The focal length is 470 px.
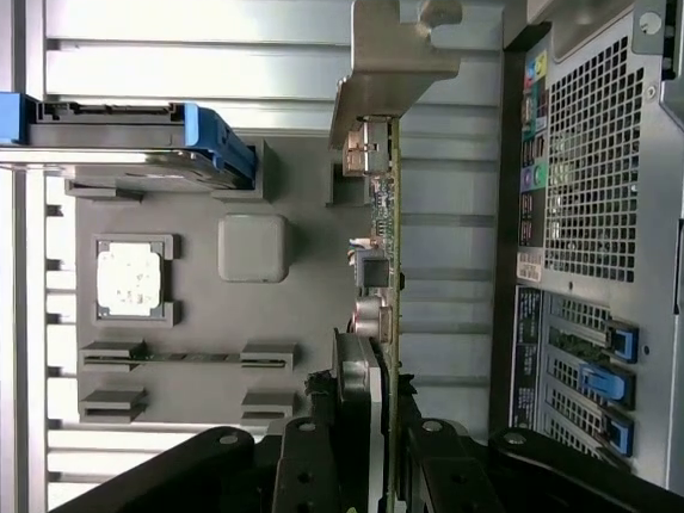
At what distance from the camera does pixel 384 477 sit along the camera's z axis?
0.124 meters

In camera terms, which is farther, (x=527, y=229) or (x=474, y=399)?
(x=474, y=399)

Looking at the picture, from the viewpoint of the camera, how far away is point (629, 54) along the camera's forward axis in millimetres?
207

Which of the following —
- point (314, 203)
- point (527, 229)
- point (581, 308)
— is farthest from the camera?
point (314, 203)

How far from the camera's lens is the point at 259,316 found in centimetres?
34.1

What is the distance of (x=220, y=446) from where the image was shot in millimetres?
96

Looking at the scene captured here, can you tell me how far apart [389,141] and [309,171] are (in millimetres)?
208

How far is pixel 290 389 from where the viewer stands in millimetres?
343

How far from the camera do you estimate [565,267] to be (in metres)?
0.265

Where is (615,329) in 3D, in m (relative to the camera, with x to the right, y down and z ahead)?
(0.123, 0.033, 0.211)

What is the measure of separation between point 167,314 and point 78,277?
0.073 metres

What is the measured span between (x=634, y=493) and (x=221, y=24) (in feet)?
1.161

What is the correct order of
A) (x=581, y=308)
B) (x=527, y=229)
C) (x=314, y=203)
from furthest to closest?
(x=314, y=203)
(x=527, y=229)
(x=581, y=308)

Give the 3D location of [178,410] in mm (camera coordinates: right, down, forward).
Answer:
(-120, 114, 343)

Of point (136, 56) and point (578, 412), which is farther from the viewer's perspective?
point (136, 56)

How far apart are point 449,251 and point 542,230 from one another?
0.071m

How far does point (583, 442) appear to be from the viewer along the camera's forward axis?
269 millimetres

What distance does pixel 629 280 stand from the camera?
208 millimetres

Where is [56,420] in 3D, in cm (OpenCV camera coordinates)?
(-21.6, 12.5, 35.0)

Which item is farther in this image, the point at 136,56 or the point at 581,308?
the point at 136,56

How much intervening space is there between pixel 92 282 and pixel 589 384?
1.037ft

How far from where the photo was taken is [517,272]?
0.330m

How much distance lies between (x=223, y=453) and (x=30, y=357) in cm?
32.6
